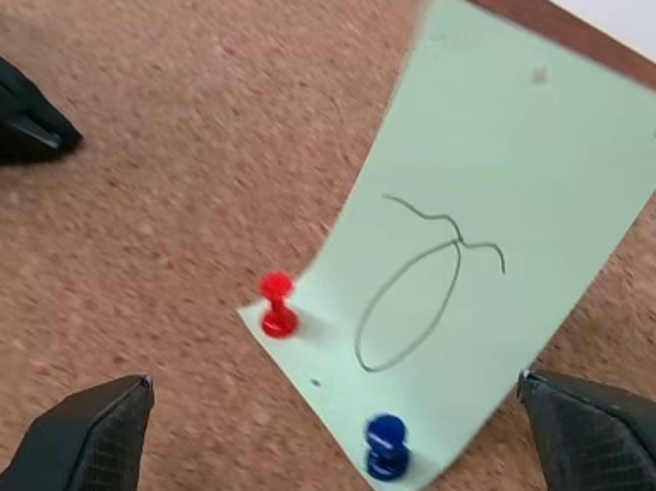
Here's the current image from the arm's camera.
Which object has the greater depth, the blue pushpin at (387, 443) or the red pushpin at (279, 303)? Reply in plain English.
Between the blue pushpin at (387, 443) and the red pushpin at (279, 303), the one lying at greater depth is the red pushpin.
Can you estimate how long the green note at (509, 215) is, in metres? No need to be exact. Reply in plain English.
The longest visible dimension of the green note at (509, 215) is 0.07 m.
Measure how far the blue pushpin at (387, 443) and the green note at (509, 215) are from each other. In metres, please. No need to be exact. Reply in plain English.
The Euclidean distance from the blue pushpin at (387, 443) to the green note at (509, 215) measures 0.05 m.
